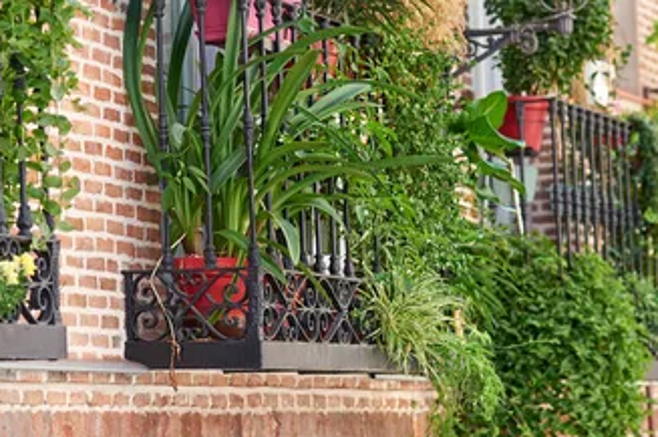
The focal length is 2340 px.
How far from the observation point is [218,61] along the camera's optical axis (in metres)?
8.80

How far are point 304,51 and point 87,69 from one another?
809 mm

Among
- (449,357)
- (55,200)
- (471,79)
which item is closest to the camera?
(55,200)

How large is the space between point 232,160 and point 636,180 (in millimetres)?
4870

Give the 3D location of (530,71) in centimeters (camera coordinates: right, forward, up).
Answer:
(104, 1209, 76)

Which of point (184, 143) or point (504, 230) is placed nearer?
point (184, 143)

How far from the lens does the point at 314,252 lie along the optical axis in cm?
893

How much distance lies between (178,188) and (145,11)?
2.68 ft

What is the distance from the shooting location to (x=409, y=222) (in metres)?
9.70

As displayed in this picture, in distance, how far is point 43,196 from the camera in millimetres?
7387

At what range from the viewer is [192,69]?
373 inches

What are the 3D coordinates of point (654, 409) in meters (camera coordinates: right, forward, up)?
(1.88, 13.49, -1.10)

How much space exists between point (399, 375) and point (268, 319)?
1.64 metres

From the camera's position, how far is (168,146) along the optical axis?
873cm

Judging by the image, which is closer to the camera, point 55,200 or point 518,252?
point 55,200

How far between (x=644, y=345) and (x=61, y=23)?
588 centimetres

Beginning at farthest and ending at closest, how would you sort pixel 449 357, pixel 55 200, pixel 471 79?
pixel 471 79 → pixel 449 357 → pixel 55 200

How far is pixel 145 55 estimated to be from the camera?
905 centimetres

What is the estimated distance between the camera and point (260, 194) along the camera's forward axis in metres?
8.52

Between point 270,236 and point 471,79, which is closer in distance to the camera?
point 270,236

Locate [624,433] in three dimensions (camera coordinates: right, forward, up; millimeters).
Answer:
(1450, 11460, -1055)

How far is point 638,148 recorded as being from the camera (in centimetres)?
1293

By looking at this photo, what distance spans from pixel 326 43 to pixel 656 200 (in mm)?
4144
